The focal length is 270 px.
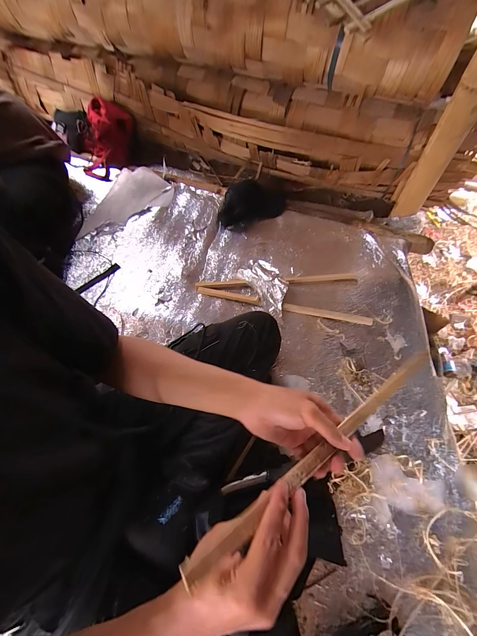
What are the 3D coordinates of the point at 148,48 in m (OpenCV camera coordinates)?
(-0.325, -0.977, 0.967)

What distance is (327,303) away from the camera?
2.608ft

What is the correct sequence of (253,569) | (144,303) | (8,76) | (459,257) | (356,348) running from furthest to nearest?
(459,257), (8,76), (144,303), (356,348), (253,569)

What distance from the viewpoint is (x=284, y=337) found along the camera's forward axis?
0.74 m

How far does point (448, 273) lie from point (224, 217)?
1.74m

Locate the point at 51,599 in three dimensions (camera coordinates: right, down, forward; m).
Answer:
(-0.255, 0.385, 0.364)

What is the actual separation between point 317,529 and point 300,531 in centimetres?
30.7

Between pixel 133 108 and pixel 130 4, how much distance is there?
29.5cm

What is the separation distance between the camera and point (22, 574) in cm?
36.3

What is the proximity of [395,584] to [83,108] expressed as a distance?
73.20 inches

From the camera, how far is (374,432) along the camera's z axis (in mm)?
621

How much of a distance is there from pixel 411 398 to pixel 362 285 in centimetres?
35.4

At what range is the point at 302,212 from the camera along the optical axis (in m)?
1.05

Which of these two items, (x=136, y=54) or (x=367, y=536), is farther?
(x=136, y=54)

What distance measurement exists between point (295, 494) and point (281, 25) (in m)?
1.27

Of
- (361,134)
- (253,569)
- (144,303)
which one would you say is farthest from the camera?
(361,134)

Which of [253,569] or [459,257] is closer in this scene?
[253,569]

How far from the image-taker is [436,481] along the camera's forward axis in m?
0.57

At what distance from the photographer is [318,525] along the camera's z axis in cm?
49.1

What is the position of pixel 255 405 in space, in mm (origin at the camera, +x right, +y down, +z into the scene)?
(21, 112, 341)

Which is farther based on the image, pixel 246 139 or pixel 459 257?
pixel 459 257

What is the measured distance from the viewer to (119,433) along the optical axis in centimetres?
49.9

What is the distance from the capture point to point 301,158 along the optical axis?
96.9 centimetres
